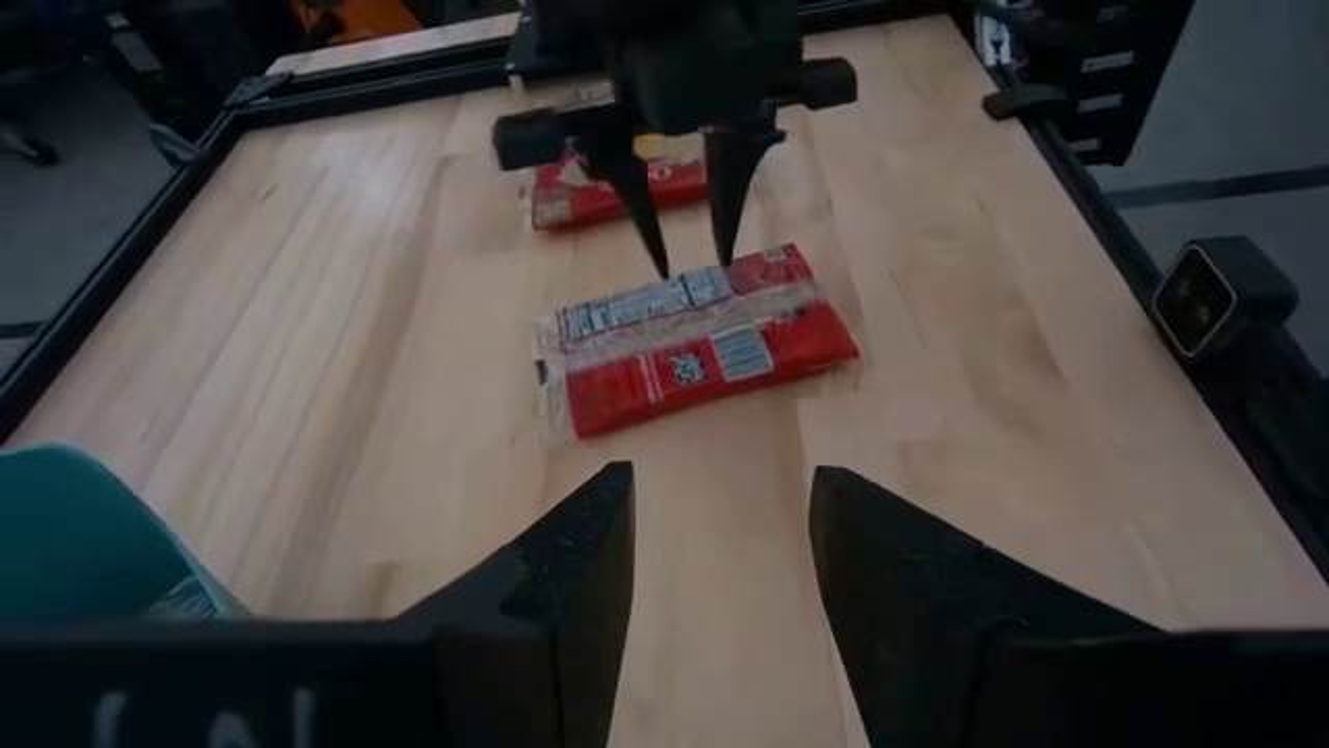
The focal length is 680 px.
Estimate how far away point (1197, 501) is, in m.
0.298
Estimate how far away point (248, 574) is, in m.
0.355
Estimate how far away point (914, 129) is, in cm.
51.9
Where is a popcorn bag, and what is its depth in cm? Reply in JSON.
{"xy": [721, 331], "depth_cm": 39.2}
